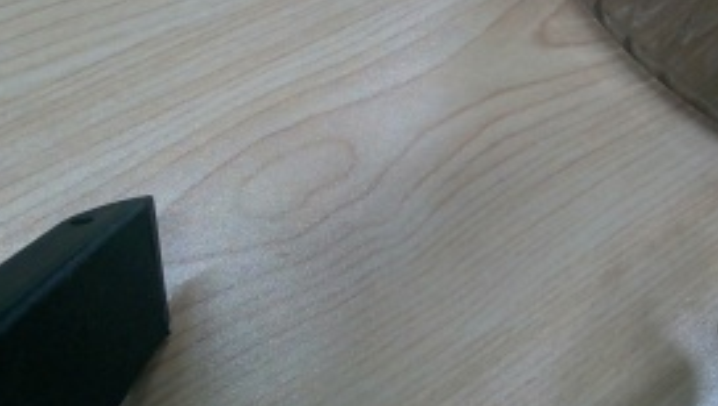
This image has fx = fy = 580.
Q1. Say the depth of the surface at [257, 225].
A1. 4.2 in

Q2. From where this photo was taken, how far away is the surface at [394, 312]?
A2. 3.9 in

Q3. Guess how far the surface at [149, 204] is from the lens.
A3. 3.3 in

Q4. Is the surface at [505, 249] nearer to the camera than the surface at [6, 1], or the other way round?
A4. the surface at [505, 249]

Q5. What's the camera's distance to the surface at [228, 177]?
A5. 4.4 in

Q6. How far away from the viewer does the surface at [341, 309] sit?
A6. 3.9 in

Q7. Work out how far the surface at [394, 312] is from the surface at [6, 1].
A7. 4.3 in

